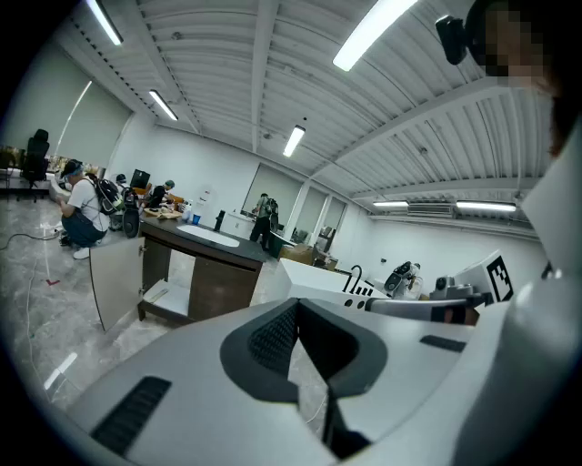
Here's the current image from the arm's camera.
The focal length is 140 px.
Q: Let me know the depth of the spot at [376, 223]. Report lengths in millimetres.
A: 5052 millimetres
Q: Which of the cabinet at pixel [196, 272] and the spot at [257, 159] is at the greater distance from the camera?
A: the spot at [257, 159]
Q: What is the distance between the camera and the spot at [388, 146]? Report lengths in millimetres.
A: 1887 millimetres
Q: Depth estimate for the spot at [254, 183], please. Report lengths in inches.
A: 163.1 inches
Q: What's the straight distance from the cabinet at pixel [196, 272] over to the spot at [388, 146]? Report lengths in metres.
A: 3.071 metres
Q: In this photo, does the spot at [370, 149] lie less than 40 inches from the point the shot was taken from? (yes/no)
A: no
